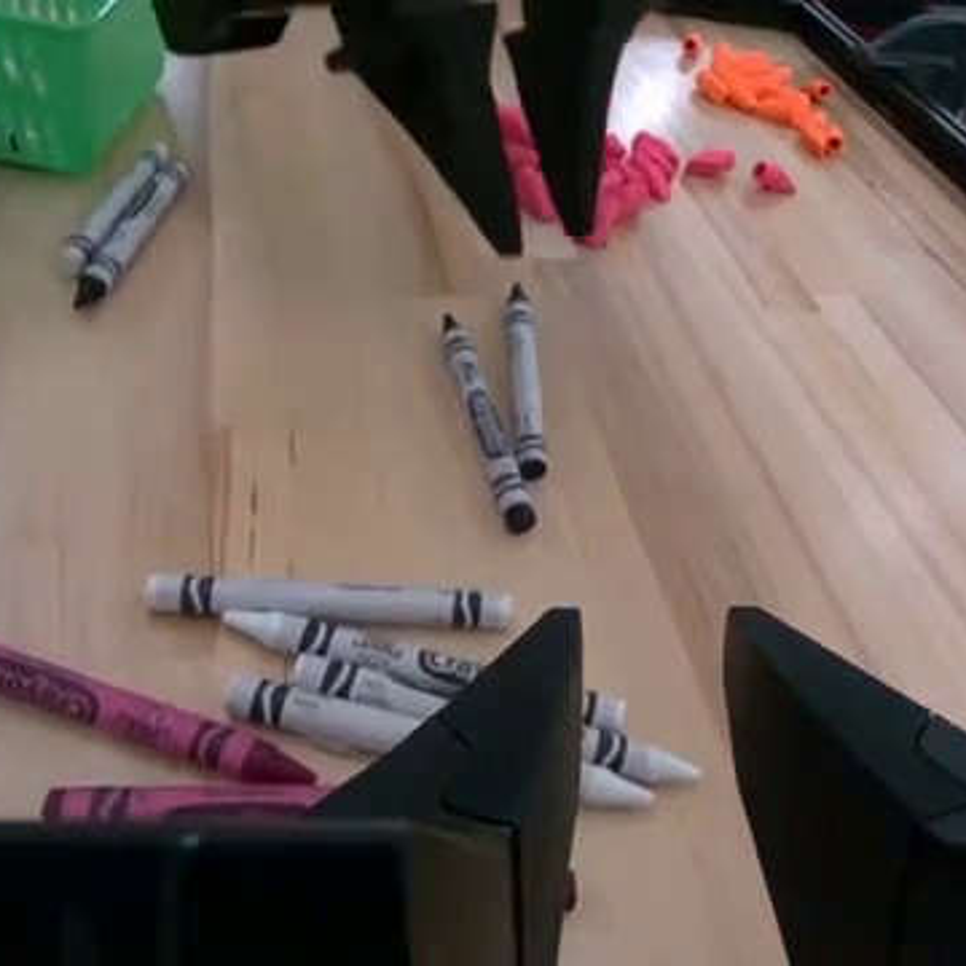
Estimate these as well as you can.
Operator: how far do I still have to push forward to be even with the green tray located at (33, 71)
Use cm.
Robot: Around 20.5cm.
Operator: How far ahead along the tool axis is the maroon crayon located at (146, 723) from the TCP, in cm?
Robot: Around 4.7cm.
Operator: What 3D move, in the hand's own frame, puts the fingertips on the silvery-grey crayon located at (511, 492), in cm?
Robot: Left 2.9cm / down 2.8cm / forward 12.3cm.
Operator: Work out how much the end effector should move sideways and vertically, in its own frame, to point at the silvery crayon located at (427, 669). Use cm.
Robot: Left 4.4cm / down 4.9cm.
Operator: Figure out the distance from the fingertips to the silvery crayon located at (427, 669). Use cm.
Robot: Around 9.6cm.
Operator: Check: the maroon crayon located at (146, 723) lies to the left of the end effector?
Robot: Yes.
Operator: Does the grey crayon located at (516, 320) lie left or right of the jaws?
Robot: Left.
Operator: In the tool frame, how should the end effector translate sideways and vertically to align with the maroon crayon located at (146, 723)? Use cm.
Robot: Left 9.6cm / down 4.8cm.
